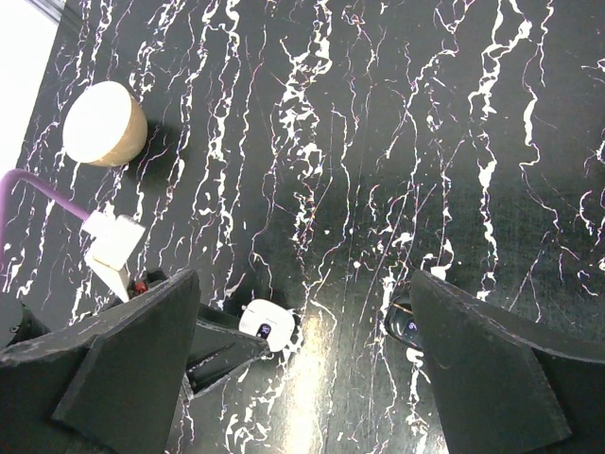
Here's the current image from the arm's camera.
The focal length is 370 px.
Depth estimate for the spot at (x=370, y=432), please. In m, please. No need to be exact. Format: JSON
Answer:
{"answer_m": 0.34}
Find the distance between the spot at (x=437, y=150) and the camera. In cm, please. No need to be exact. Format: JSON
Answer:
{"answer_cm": 38}
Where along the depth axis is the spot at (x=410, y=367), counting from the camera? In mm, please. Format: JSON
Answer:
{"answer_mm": 346}
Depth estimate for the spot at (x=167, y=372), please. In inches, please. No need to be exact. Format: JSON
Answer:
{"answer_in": 5}
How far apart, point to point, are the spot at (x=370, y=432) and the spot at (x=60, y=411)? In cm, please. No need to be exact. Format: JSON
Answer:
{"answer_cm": 34}
